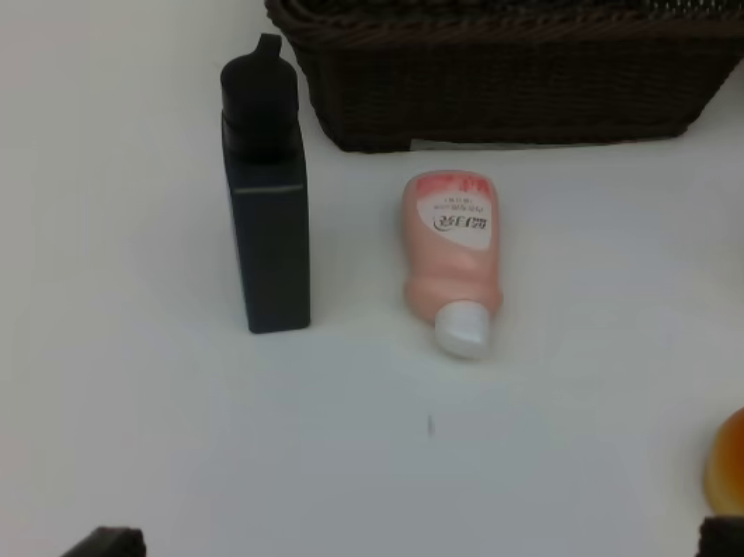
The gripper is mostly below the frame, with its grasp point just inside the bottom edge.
1. Is the pink tube @ [449, 253] left or right of the gripper, and by how much?
2.6 centimetres right
2. Project the fingertip-to-pump bottle @ [267, 209] vector onto the approach axis: how long is it?
26.6 centimetres
3. Depth estimate for the pink tube @ [449, 253], please.
44.7 centimetres
4. What's the horizontal offset of the pump bottle @ [267, 209] from the tool tip in this view?
5.9 centimetres left
5. How far ahead of your fingertips is the dark basket @ [504, 84], counting only the way the gripper faces?
40.8 centimetres
6. In the image, to point at the dark basket @ [504, 84], up or down for the end effector?
up
7. To get my fingers lined up with the dark basket @ [504, 84], which way and how far do I move sideways?
6.0 centimetres right
